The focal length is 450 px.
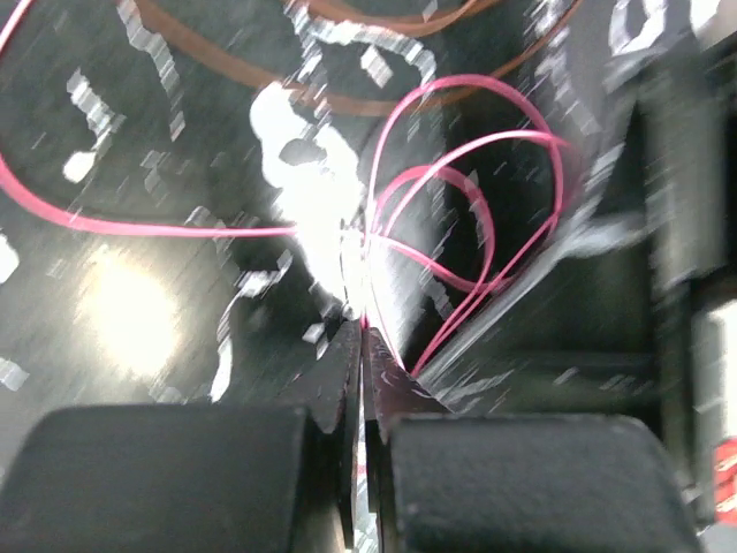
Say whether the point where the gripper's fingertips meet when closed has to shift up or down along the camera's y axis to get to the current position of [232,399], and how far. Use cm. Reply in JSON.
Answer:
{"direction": "down", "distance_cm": 1.9}

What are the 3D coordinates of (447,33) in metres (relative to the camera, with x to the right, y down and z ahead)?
(0.025, -0.080, 0.144)

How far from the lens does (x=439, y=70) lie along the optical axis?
0.146 meters

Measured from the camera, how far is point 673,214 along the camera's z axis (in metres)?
0.087

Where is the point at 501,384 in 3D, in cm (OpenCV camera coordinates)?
(3.9, 3.0, 13.2)

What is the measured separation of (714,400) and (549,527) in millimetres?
87

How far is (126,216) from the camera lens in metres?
0.128

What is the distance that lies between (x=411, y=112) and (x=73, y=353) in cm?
12.7

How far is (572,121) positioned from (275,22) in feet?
0.353

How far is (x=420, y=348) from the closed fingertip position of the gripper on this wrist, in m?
0.024

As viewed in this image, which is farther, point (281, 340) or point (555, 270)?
point (281, 340)

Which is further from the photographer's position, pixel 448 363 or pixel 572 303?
pixel 448 363

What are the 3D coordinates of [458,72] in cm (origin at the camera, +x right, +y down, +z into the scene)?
(2.9, -6.9, 14.7)

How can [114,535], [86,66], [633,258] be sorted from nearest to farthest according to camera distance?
[114,535], [633,258], [86,66]

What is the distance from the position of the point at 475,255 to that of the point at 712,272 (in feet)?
0.259

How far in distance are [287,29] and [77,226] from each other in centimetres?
8.3

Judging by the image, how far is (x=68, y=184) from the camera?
0.123 metres

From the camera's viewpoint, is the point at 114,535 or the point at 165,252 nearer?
the point at 114,535

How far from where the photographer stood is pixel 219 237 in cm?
13.6

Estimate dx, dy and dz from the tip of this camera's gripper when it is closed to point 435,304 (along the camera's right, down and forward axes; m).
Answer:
(0.025, -0.011, 0.011)

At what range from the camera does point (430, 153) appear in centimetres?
14.9

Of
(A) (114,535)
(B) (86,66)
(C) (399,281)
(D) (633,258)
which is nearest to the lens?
(A) (114,535)

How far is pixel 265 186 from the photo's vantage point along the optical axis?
0.137 metres

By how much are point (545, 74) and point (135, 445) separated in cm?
16.9

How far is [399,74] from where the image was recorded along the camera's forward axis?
0.142 m

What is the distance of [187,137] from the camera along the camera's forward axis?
129 mm

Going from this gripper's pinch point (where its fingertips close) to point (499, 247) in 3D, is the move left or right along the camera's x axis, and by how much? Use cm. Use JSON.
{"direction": "right", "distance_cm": 4.9}
